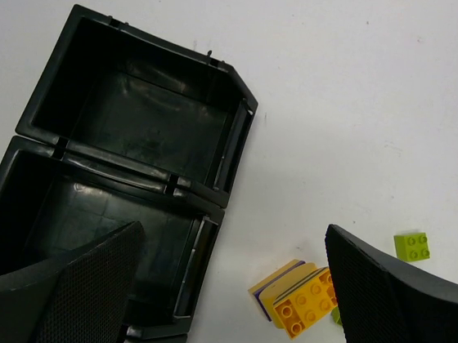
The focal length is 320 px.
Is the gripper's horizontal pixel coordinate smaller or larger than the lime-green brick at (411, 246)'s, when x is measured from the left edge of the camera image? smaller
Pulling the lime-green brick at (411, 246) toward the side edge of the photo it's farthest from: left or right? left
Splitting the image down the middle and listing items per half, on which half's list, right or left, does the black tray at (124, 97) not appear? right
